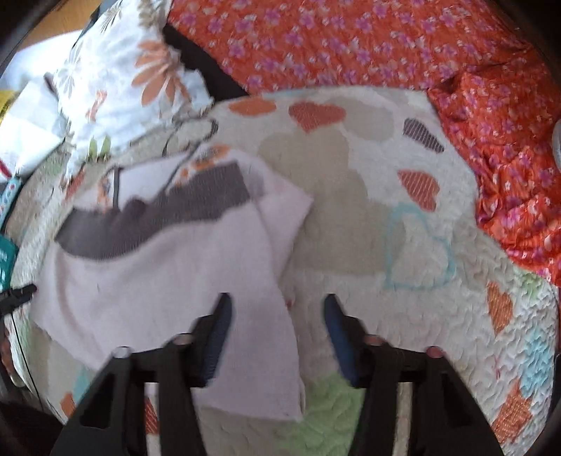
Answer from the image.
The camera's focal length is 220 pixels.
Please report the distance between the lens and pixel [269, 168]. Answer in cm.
22.6 centimeters

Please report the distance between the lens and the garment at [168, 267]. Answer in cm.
17.1 centimeters

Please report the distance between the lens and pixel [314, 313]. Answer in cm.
16.7 centimeters

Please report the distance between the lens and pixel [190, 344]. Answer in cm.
7.3 centimeters

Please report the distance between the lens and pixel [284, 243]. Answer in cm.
18.4 centimeters

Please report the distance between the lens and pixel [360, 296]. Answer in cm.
16.8 centimeters

